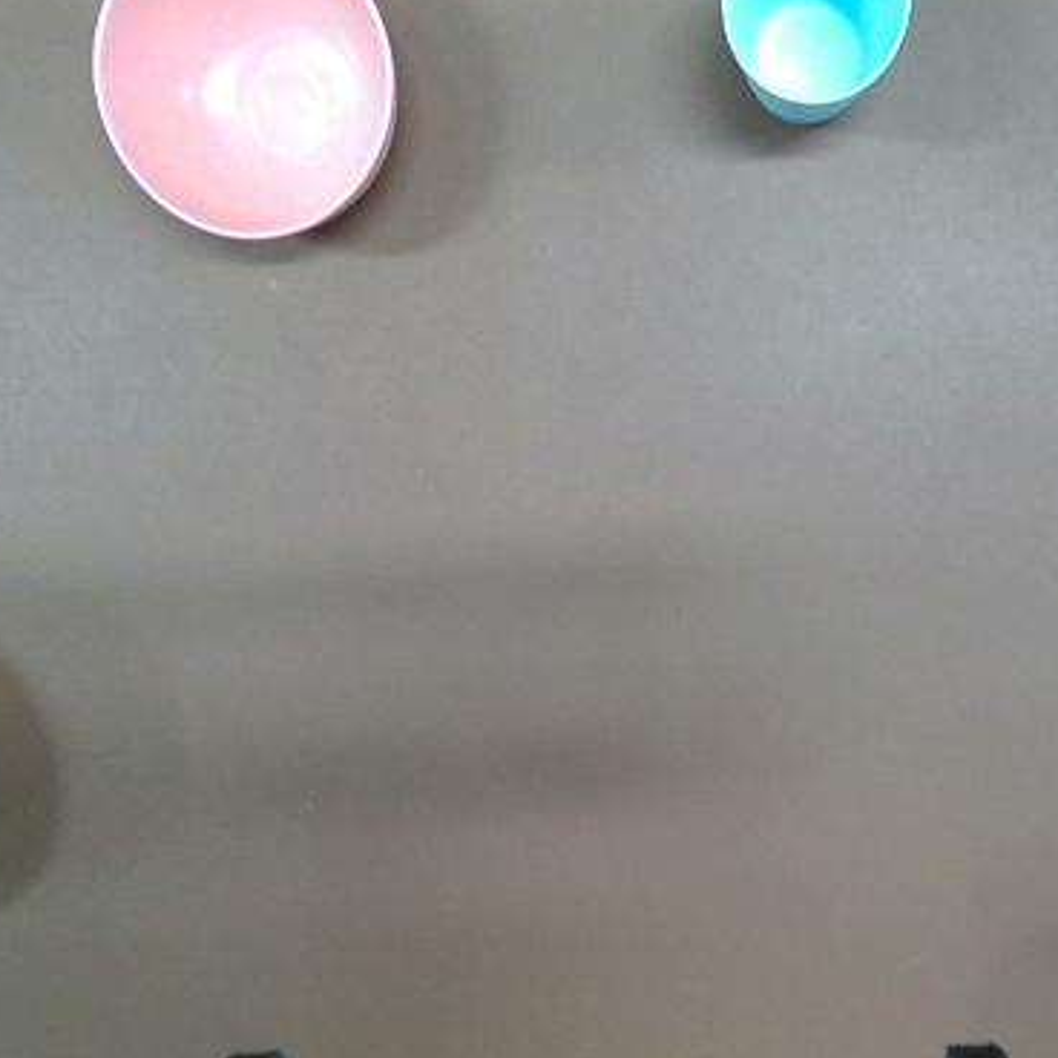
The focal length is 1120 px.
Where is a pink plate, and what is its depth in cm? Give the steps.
Position in the image: (245, 76)
Edges: (99, 100), (395, 100)
Apparent size = 395 - 99 = 296 px
Real size ~ 13.8 cm
Distance from the camera = focal length * real size / apparent size = 1120 * 13.8 / 296 = 52.2 cm
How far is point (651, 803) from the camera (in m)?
0.613
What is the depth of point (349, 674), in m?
0.608
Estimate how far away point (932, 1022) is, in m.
0.633
